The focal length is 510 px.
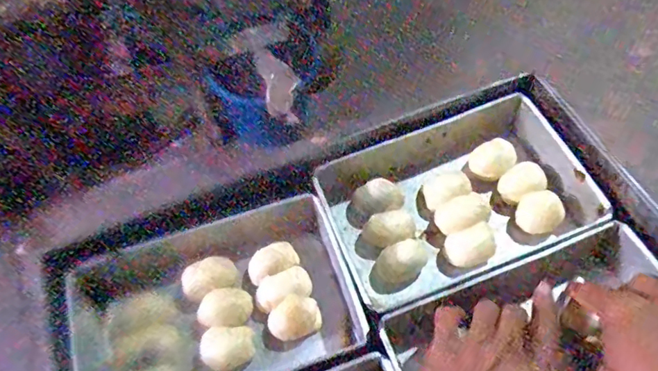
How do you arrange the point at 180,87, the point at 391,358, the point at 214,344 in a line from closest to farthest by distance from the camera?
the point at 180,87, the point at 391,358, the point at 214,344

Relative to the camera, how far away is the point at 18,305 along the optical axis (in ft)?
1.17

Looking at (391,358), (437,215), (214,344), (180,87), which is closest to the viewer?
(180,87)

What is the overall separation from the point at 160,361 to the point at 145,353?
14 mm

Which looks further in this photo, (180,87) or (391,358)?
(391,358)

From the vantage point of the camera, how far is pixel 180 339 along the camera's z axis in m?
0.41

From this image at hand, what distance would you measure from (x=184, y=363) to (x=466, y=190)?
0.895 ft

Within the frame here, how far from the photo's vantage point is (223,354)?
1.315 feet

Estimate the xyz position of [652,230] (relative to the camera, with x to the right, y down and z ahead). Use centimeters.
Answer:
(24.4, 3.4, 38.7)

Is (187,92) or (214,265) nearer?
(187,92)

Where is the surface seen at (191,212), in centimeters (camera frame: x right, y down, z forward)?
(-11.1, 2.2, 41.7)

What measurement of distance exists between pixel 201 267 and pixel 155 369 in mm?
86

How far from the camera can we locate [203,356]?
399 millimetres

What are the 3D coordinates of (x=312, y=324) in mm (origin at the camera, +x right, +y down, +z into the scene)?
(-13, 111, 410)

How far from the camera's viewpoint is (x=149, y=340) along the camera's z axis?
40.5 centimetres

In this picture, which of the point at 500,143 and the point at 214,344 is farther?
the point at 500,143

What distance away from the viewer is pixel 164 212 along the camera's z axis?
0.40 m

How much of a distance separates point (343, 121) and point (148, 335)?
0.786 feet

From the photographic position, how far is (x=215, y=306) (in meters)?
0.41

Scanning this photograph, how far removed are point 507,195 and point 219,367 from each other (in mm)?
283

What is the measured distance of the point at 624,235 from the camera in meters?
0.39

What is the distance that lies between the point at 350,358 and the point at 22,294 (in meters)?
0.24

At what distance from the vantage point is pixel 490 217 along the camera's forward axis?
1.478 ft
